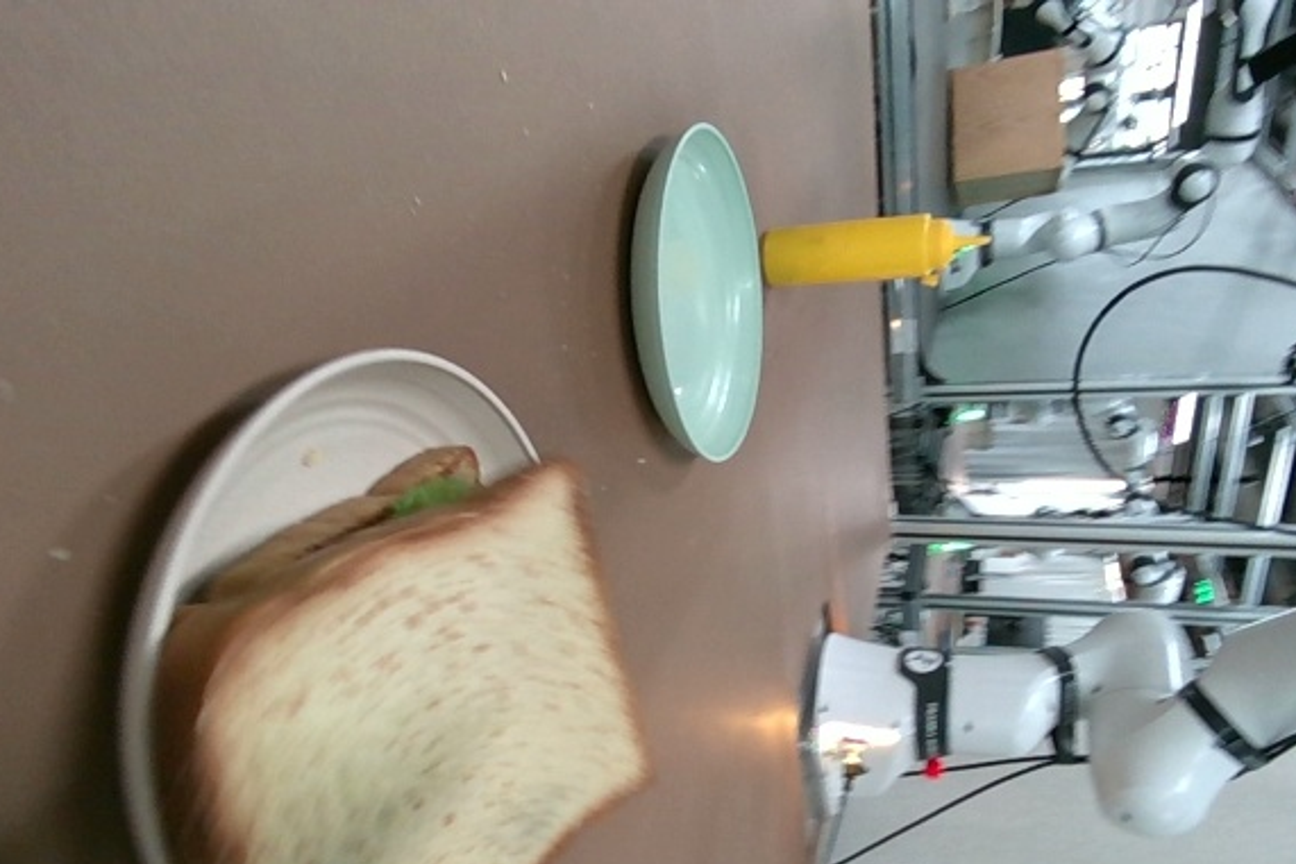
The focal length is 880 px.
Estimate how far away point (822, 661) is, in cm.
99.5
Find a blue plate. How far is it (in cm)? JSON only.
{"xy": [697, 243], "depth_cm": 56.3}
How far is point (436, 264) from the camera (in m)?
0.325
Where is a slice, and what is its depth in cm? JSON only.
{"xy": [405, 715], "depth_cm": 23.0}
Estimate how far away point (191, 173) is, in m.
0.227
